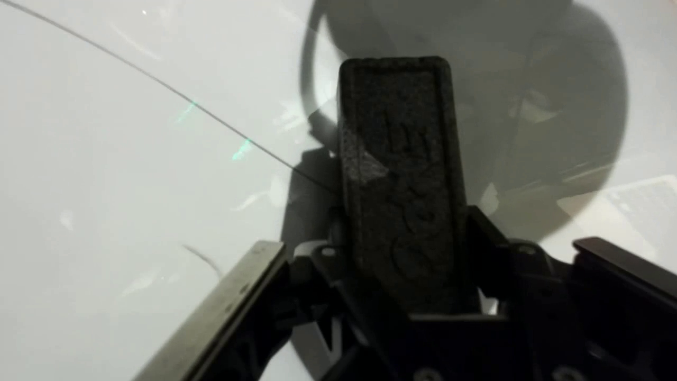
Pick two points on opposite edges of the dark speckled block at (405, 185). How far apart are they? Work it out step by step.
True span ≈ 4.7 cm
Edge pixels: (343, 192), (462, 179)
Apparent span = √((462 − 343)² + (192 − 179)²) = 120 px
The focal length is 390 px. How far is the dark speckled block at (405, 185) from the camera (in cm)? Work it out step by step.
Depth = focal length × true span ÷ apparent span = 390 × 4.7 ÷ 120 = 15.3 cm
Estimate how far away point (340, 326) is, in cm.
10.2
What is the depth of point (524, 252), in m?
0.124
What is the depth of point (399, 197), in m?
0.149
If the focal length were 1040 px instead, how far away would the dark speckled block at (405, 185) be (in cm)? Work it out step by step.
Depth = focal length × true span ÷ apparent span = 1040 × 4.7 ÷ 120 = 40.7 cm
